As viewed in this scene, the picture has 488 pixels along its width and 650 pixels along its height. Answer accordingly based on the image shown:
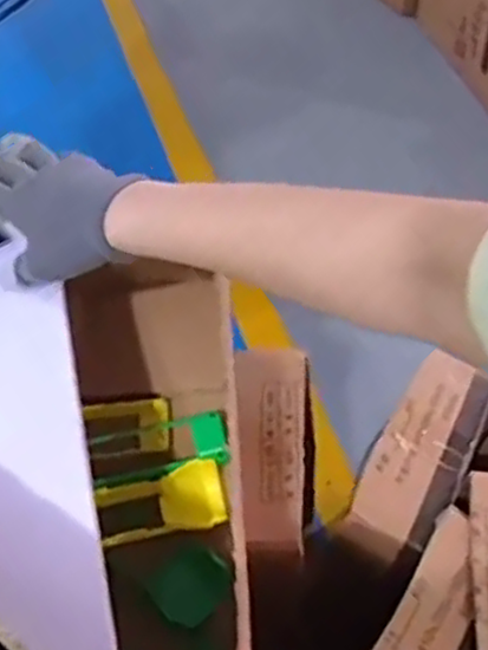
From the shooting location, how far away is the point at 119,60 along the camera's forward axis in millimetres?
1658

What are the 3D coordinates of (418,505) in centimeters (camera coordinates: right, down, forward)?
(15.4, 15.7, 74.7)

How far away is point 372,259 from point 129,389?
344 millimetres

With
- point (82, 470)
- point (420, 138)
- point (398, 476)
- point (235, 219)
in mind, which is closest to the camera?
point (235, 219)

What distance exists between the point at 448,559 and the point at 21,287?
41.0cm

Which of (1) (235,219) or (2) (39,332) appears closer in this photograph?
(1) (235,219)

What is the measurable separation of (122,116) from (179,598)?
4.097ft

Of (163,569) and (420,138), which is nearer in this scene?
(163,569)

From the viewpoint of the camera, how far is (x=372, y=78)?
153.3 centimetres

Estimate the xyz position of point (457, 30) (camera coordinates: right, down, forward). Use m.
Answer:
(0.426, -0.587, 1.555)

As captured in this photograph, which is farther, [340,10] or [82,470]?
[340,10]

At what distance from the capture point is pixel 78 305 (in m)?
0.67

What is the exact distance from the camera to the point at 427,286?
1.191ft

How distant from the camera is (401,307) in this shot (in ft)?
1.25

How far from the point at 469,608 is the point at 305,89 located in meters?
1.19

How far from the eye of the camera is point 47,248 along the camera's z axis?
506mm

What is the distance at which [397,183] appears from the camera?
64.35 inches

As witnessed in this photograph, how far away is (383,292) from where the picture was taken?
38.2 centimetres

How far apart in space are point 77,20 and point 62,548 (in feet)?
4.26

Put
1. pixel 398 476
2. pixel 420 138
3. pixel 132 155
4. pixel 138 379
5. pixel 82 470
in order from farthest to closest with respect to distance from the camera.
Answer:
pixel 132 155, pixel 420 138, pixel 398 476, pixel 138 379, pixel 82 470

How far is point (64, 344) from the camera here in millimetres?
536

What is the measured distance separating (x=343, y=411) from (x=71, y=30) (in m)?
0.91

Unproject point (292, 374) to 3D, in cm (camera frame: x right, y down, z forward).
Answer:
(4.7, 4.6, 80.8)
